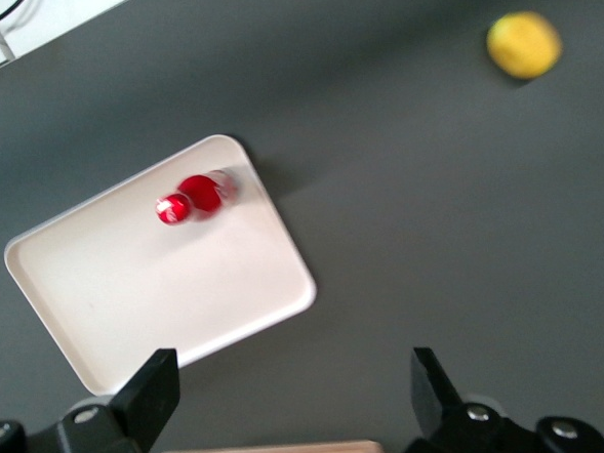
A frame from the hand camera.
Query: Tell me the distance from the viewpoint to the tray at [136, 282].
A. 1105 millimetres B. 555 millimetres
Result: B.
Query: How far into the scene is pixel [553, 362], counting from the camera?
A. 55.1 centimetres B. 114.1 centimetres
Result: A.
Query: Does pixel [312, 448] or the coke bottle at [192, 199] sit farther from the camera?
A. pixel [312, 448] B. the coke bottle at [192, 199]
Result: A.
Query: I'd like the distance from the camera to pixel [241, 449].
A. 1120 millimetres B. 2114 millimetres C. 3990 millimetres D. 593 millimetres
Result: D.
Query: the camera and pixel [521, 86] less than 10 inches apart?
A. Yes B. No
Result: B.
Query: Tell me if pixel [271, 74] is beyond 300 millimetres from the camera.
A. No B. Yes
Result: B.
